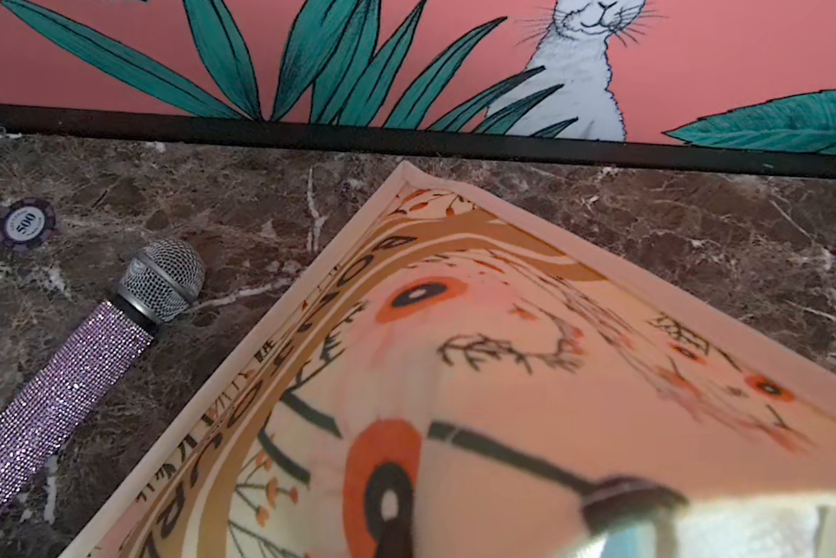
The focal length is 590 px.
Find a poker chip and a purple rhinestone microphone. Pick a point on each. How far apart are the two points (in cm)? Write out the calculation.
Poker chip: pixel (24, 229), depth ≈ 44.6 cm
Purple rhinestone microphone: pixel (158, 287), depth ≈ 39.5 cm
Gap across the image ≈ 13.0 cm
Depth gap = 44.6 - 39.5 = 5.1 cm
Straight-line distance = √(gap across the image² + depth gap²) = √(13.0² + 5.1²) = 14.0 cm
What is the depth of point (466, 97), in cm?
50.9
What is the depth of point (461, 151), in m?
0.523
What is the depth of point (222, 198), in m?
0.475
